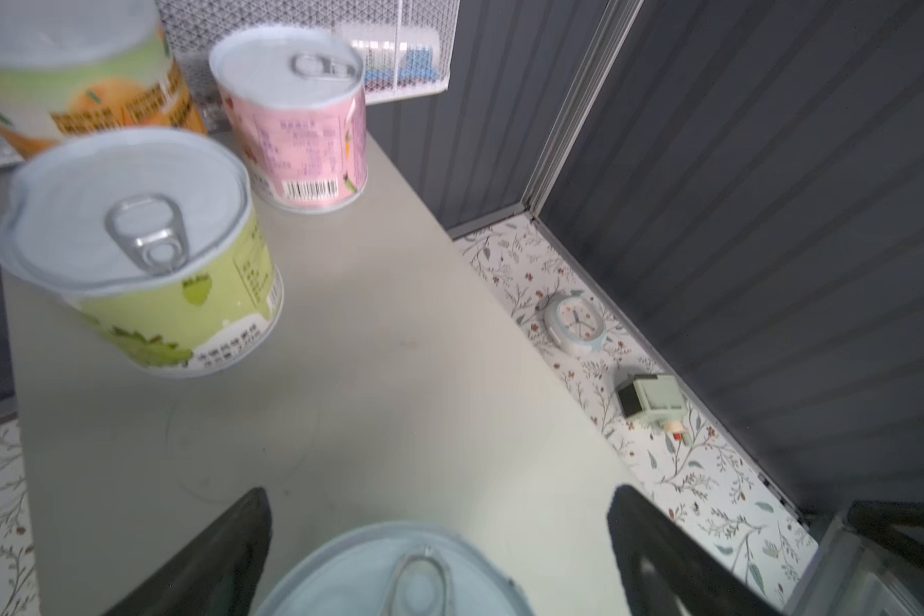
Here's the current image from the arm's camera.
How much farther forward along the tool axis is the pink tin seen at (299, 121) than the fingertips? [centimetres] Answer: Approx. 12.9 centimetres.
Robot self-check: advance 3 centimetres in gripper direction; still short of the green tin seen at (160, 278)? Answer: Yes.
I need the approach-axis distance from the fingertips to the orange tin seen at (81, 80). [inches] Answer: Approx. 3.6 inches.
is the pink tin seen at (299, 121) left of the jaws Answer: Yes.
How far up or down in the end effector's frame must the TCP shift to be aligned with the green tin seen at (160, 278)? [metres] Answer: Up 0.047 metres.
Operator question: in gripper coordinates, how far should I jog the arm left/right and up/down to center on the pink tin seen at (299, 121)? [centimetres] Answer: Left 6.7 centimetres, up 8.8 centimetres.
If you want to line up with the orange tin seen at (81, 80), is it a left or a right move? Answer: Left.
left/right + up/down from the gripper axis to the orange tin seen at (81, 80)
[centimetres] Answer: Left 13.2 centimetres, up 10.1 centimetres.
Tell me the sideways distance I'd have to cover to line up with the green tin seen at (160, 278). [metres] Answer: Left 0.087 metres.
